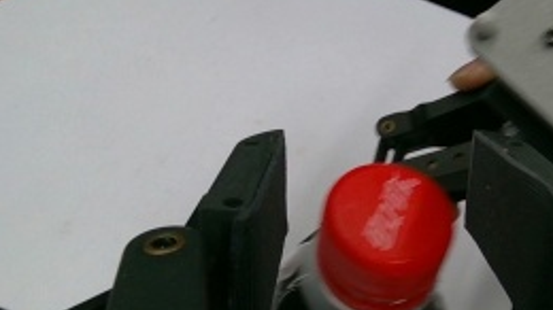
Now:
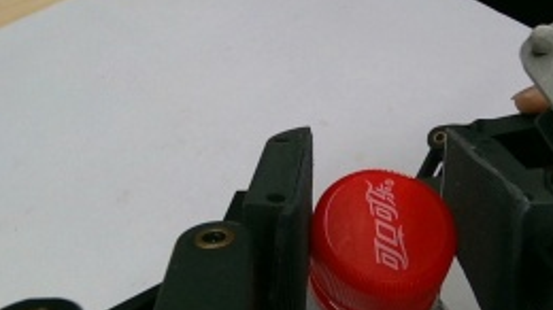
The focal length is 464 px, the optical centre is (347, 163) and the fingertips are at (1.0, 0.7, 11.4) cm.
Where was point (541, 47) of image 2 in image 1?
[485, 32]
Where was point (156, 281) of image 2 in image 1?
[104, 288]
